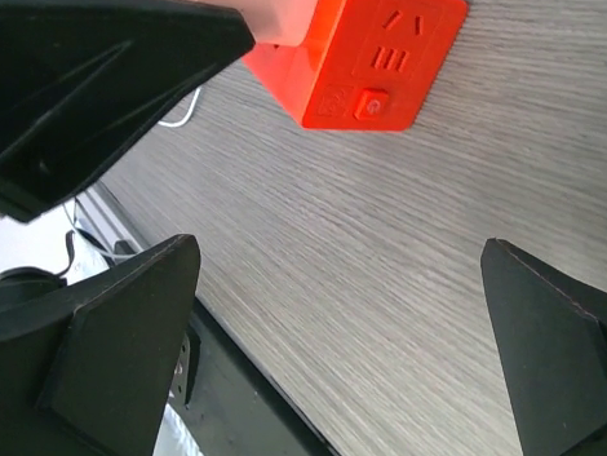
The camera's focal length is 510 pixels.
Euclidean distance, fingertips → the orange-red cube socket in centimeters? Number only. -> 8.0
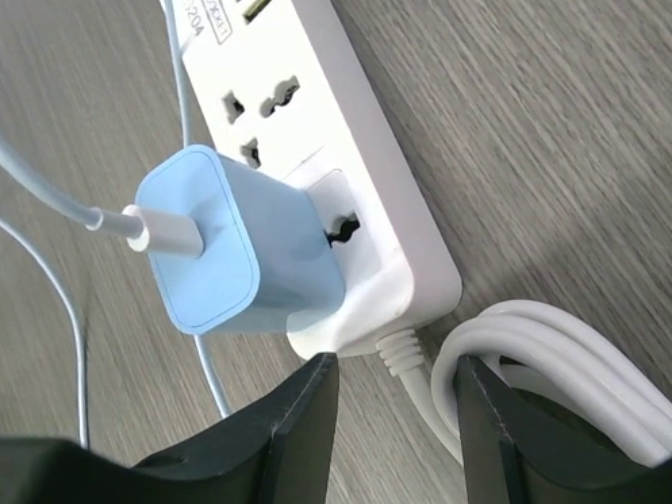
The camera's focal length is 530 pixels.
Euclidean distance, fingertips → the socket seen at (267, 45) in centimeters? Number only. -> 10.7
